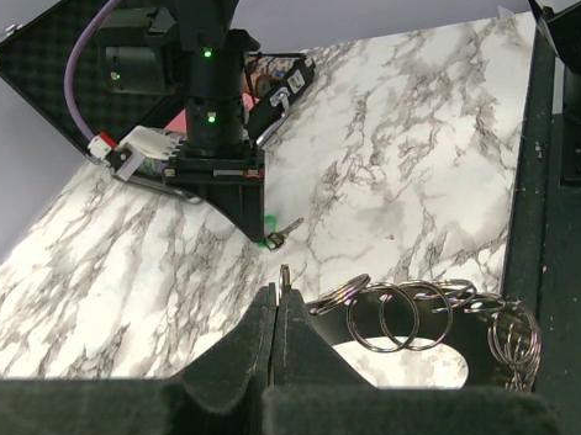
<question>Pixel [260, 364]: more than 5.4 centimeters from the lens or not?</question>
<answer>yes</answer>
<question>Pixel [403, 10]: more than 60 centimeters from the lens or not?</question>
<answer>yes</answer>
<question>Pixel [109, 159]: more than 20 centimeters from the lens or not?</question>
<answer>yes</answer>
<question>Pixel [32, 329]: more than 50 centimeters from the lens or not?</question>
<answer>yes</answer>
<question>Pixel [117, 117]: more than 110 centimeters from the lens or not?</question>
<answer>no</answer>
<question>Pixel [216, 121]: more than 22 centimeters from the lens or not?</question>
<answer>yes</answer>
